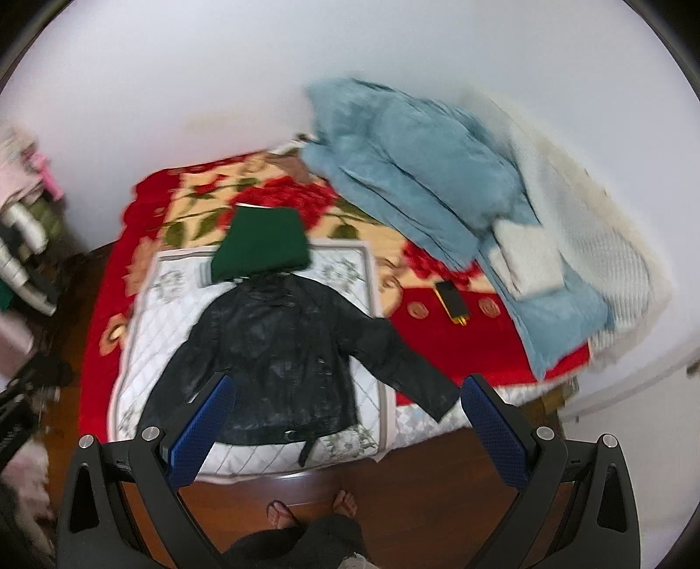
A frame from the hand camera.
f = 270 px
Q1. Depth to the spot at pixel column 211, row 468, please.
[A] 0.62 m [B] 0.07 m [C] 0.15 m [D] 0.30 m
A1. [A]

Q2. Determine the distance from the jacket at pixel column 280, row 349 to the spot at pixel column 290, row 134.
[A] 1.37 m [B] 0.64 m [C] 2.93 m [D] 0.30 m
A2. [A]

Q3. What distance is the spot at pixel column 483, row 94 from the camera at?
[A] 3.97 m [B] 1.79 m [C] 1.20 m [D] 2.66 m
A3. [C]

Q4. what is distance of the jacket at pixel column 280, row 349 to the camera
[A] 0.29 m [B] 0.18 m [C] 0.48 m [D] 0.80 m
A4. [D]

